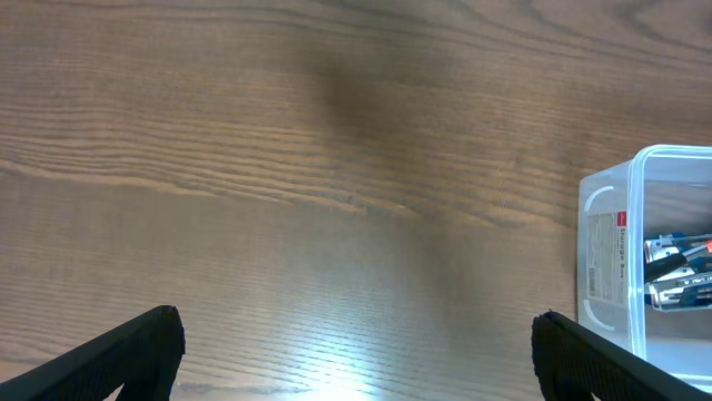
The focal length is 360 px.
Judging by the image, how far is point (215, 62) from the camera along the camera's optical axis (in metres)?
0.398

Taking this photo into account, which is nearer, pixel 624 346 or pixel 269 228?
pixel 624 346

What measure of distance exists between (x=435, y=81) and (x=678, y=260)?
0.302 meters

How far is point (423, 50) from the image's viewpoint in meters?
0.397

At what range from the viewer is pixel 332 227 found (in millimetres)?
377

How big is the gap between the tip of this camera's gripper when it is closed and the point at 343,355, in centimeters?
29.5

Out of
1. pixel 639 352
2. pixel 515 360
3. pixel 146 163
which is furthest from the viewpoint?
pixel 146 163

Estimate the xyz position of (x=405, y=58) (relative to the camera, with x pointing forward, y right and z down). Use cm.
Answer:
(39.6, 5.2, -15.7)

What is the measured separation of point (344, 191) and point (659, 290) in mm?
326

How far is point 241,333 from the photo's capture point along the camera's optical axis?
1.203 ft

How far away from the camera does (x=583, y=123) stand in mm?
387

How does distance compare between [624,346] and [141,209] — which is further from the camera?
[141,209]

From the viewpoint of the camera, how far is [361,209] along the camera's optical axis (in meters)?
0.379

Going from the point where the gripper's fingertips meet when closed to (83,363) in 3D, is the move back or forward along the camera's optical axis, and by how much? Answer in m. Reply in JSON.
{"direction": "back", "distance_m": 0.032}

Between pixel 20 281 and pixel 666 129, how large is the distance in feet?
2.313

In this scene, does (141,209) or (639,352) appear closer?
(639,352)

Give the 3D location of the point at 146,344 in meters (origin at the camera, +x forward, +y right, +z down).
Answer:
(0.080, -0.048, 0.032)

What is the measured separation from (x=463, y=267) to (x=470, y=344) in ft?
0.252

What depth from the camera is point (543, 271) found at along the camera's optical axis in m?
0.370

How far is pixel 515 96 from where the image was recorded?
15.36 inches

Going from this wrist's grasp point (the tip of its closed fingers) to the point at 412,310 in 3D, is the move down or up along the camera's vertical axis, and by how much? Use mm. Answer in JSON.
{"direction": "down", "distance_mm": 77}

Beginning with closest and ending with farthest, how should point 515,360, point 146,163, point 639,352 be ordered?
point 639,352
point 515,360
point 146,163

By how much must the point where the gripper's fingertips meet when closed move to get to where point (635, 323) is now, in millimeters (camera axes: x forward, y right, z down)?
(175, 211, 59)

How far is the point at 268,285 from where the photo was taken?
37.2 cm

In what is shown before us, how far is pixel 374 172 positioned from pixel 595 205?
216 millimetres

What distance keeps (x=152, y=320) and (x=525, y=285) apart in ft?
1.197

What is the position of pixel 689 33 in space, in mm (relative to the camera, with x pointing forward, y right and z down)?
(396, 366, -185)
